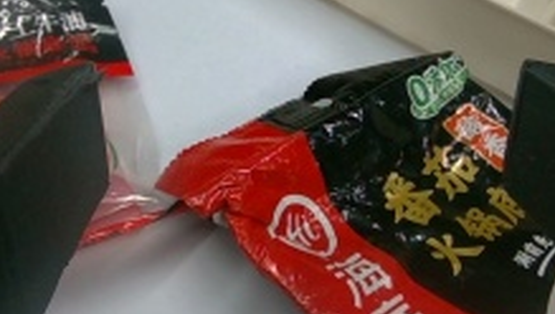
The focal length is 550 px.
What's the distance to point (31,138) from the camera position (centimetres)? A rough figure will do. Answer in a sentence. From where the picture was taken, point (31,138) is about 8 centimetres away.
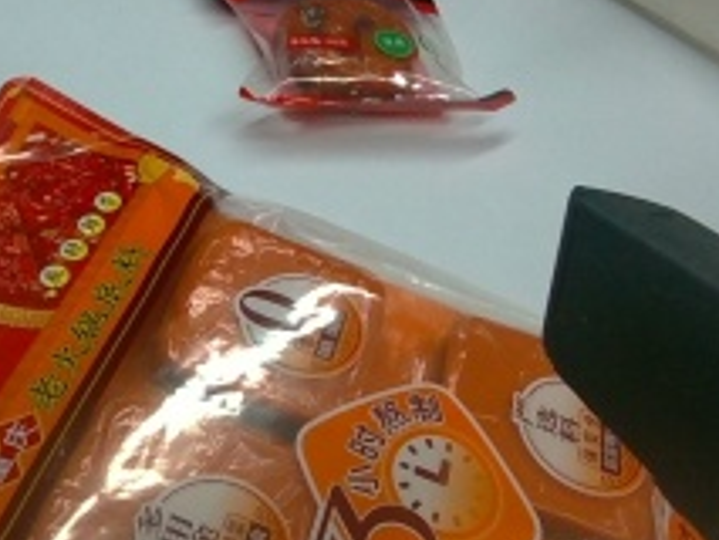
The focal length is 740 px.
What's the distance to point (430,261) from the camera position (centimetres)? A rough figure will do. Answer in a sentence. From where the picture was taken, point (430,261) is about 27 centimetres away.
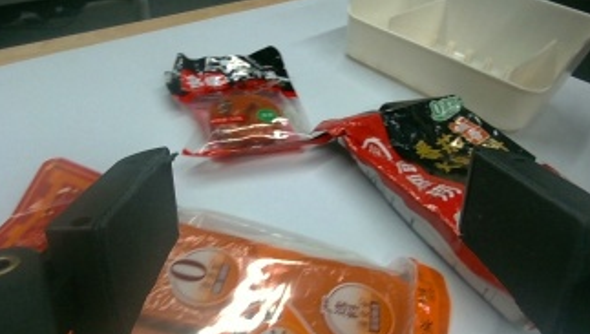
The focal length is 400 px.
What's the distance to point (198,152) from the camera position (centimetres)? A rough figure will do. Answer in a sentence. From where the picture was taken, point (198,152) is about 29 centimetres away.
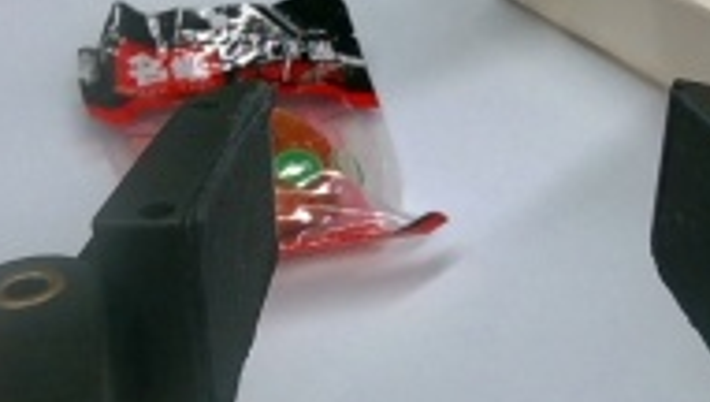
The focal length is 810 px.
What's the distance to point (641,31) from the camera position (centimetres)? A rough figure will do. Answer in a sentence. From where the picture was taken, point (641,31) is about 36 centimetres away.
